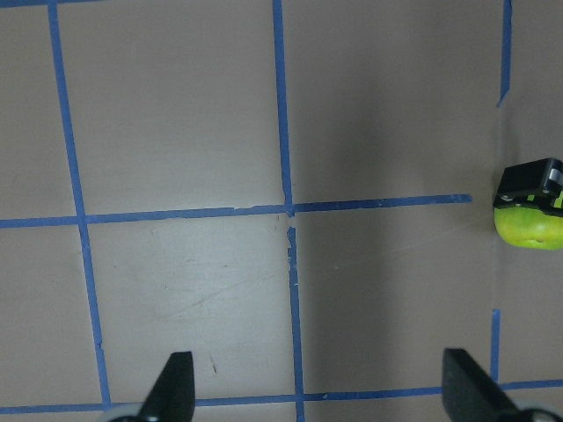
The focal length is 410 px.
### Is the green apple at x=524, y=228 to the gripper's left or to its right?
Right

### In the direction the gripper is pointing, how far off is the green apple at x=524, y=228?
25.0 centimetres

